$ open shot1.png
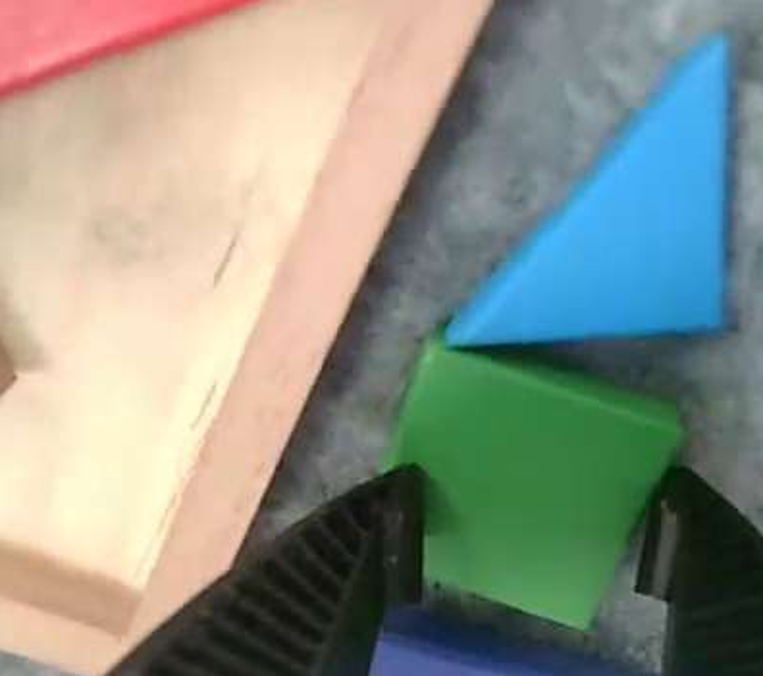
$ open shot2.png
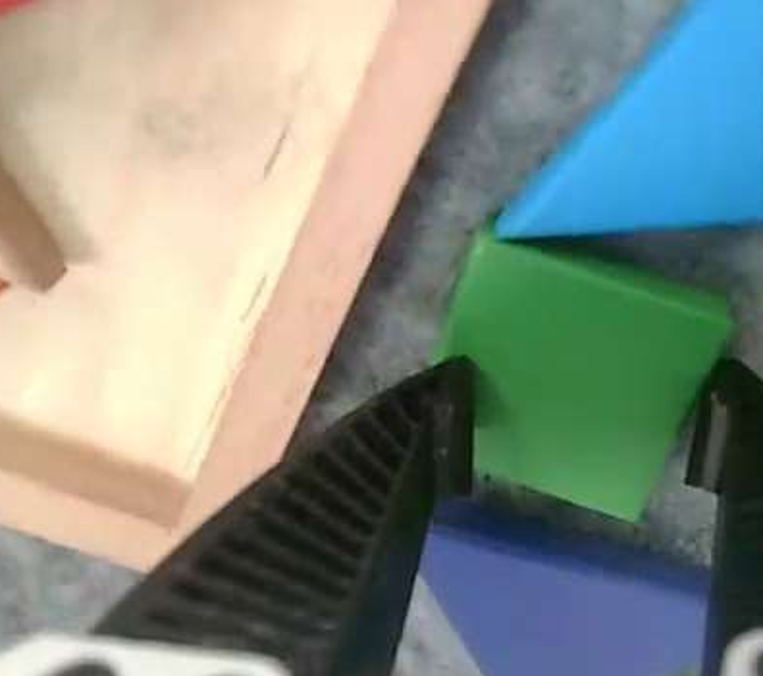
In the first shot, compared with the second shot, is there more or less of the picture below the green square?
less

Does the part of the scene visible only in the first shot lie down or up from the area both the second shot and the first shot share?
up

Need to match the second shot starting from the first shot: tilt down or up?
down

